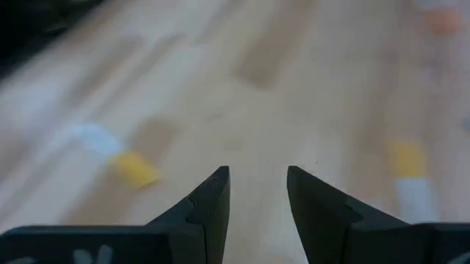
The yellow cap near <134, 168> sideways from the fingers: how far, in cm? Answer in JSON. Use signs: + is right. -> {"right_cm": -9.4}
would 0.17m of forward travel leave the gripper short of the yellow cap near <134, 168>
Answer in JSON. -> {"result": false}
